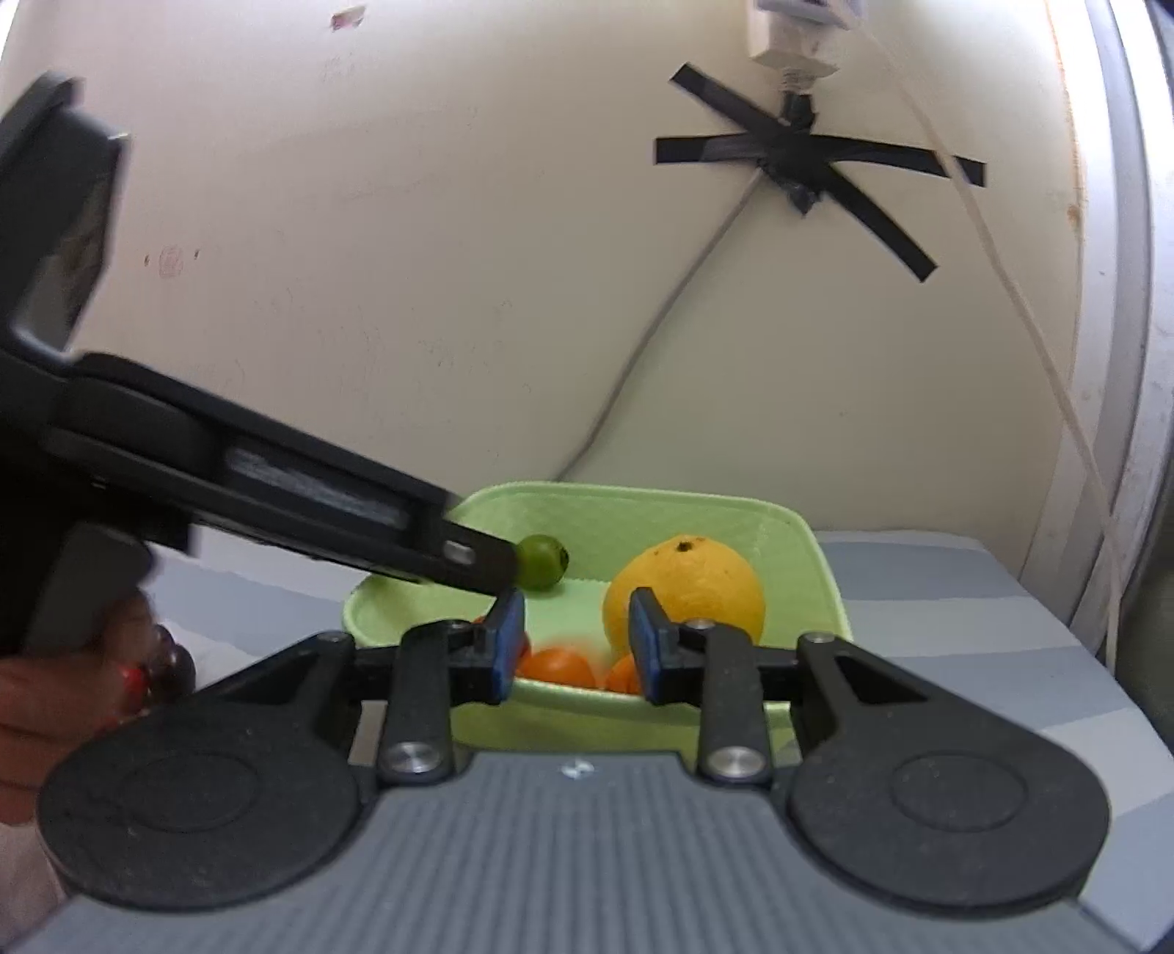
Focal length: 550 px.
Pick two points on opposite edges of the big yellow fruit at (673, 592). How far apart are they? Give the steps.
Actual size ≈ 6.2 cm
Endpoints: (605, 597), (761, 586)
Size in pixels = √((761 − 605)² + (597 − 586)²) = 156 px
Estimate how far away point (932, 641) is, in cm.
22.3
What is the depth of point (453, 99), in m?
0.303
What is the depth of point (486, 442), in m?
0.382
